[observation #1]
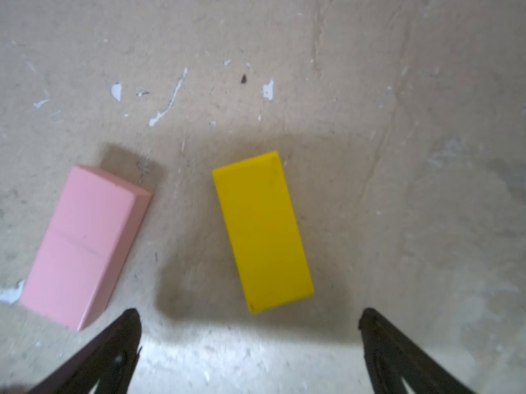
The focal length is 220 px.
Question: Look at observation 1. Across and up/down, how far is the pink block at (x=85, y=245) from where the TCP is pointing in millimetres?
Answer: Left 68 mm, then up 28 mm

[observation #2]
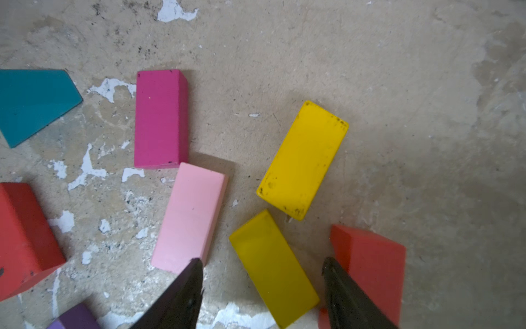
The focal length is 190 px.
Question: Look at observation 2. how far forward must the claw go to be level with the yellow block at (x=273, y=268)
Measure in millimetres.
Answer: Roughly 11 mm

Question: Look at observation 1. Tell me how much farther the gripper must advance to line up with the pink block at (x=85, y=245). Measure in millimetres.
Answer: Roughly 14 mm

